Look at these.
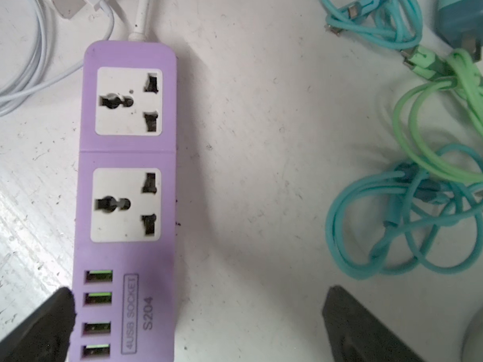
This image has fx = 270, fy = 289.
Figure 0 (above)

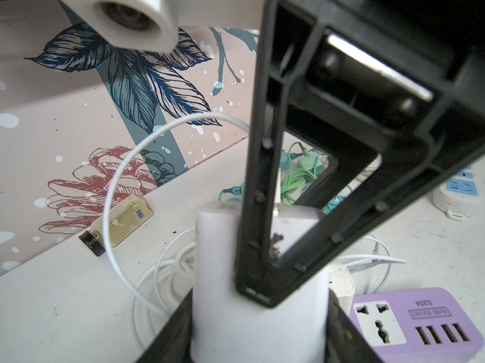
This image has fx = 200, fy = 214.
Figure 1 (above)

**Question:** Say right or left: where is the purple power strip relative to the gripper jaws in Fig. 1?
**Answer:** Right

